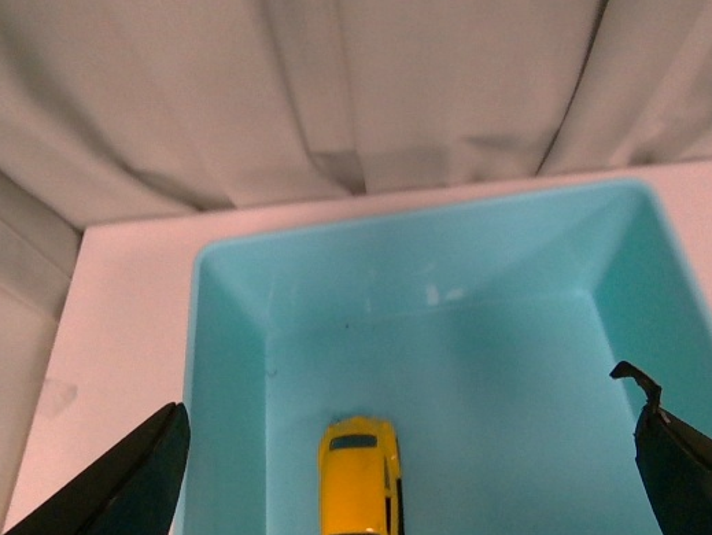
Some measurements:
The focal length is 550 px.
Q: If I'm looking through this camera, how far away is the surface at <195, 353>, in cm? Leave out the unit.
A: 26.4
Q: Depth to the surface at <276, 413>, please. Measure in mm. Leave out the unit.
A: 344
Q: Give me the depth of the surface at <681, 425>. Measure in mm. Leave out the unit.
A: 90
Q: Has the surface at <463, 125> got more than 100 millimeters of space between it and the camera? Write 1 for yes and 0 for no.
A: 1
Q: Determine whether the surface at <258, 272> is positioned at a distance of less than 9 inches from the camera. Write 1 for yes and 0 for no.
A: 0
